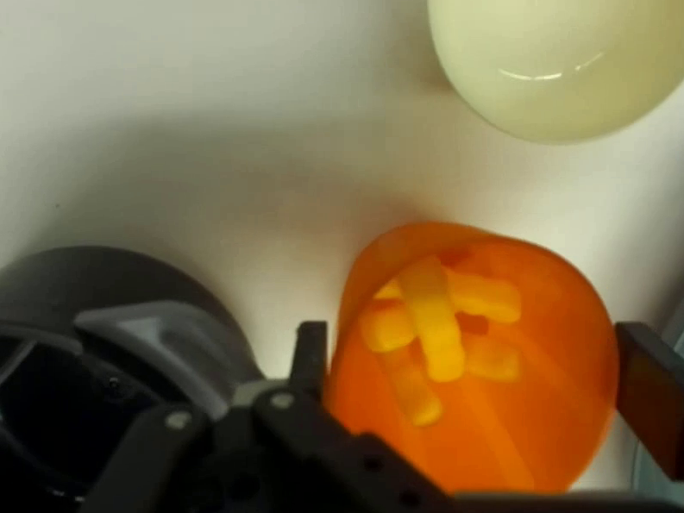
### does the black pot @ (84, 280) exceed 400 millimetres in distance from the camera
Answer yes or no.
No.

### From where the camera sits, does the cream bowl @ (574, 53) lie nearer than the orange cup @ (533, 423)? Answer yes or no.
No.

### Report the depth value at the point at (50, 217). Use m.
0.215

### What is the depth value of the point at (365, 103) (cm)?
20.9

